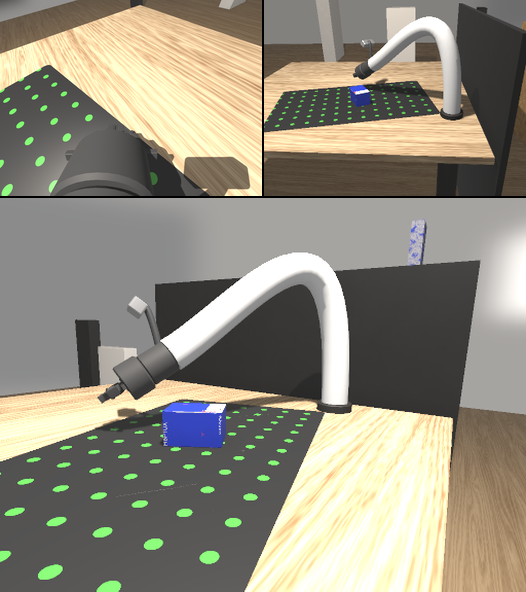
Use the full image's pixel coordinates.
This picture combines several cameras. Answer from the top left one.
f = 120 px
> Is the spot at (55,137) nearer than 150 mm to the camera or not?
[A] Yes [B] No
B
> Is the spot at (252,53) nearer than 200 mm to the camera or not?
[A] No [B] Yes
A
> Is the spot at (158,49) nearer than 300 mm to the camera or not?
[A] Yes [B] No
B
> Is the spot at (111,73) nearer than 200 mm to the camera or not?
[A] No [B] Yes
A
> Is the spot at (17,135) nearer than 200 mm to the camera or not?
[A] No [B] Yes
A
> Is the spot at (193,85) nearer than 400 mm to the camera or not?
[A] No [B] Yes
B
